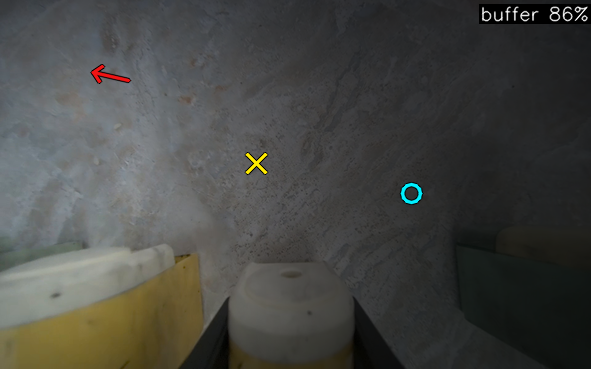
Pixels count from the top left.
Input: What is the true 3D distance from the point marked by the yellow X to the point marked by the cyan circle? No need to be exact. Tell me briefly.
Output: About 12cm apart.
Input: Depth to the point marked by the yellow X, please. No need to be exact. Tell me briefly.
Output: Close to 15cm.
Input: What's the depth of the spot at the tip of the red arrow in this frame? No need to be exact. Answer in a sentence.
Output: The spot at the tip of the red arrow sits about 15cm away.
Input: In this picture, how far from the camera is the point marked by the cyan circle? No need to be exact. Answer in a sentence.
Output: I'd say 16cm.
